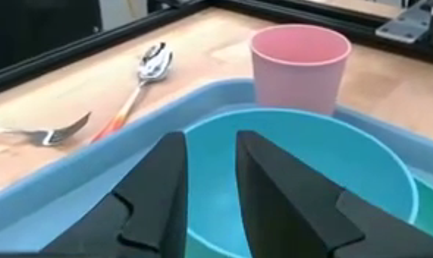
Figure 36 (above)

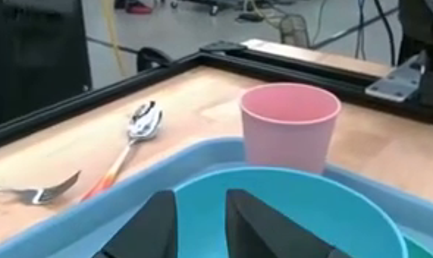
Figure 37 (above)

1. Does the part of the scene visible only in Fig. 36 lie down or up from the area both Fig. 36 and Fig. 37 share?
down
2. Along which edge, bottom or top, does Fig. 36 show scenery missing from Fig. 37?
bottom
